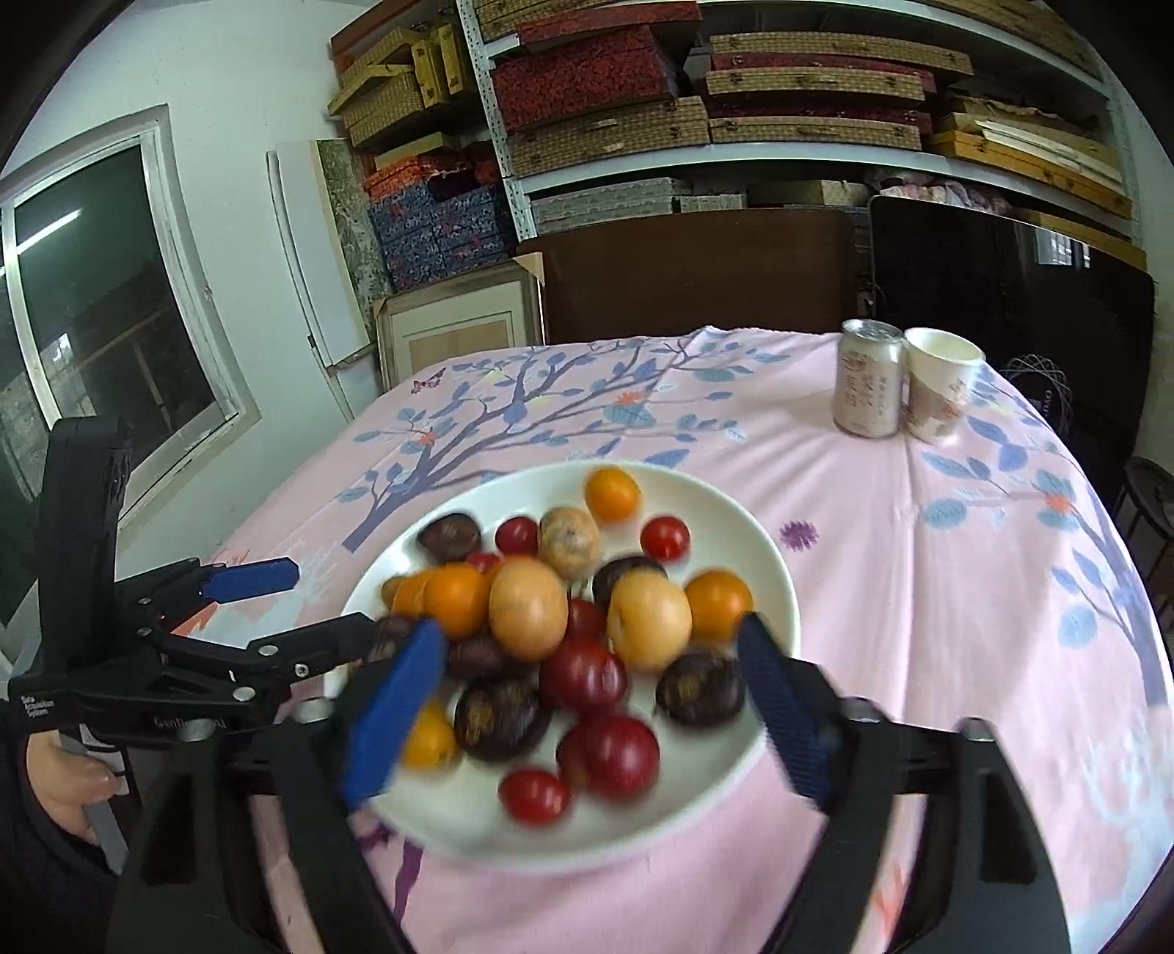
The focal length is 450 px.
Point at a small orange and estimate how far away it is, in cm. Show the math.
Position in the image: (613, 494)
Endpoints: (595, 469), (628, 519)
Apparent size = √((628 - 595)² + (519 - 469)²) = 60 px
Real size ≈ 4.0 cm
Distance from the camera = focal length × real size / apparent size = 450 × 4.0 / 60 = 30.0 cm
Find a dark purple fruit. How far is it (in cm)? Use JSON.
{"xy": [450, 535], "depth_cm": 28.6}
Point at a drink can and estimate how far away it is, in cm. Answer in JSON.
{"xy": [869, 378], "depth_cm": 30.4}
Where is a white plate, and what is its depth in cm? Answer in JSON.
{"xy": [734, 529], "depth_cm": 24.7}
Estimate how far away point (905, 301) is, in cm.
76.4
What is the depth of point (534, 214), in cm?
110.7
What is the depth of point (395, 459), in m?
0.472
